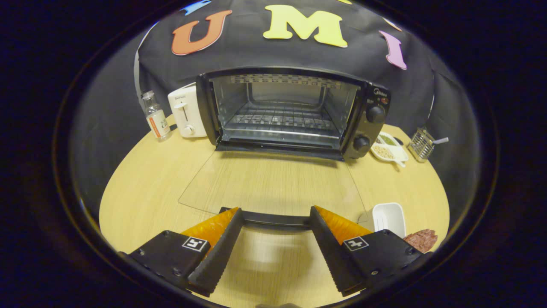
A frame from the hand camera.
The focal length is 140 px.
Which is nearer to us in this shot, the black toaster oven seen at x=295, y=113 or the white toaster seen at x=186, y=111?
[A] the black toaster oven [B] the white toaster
B
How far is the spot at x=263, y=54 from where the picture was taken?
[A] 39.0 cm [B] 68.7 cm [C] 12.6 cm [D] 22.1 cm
A
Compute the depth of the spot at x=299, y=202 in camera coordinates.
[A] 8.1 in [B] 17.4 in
A
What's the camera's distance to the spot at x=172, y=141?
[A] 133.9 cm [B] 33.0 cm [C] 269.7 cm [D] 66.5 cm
B
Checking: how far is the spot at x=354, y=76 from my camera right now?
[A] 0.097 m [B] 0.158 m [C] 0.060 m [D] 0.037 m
B
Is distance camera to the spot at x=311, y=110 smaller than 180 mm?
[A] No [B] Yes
A
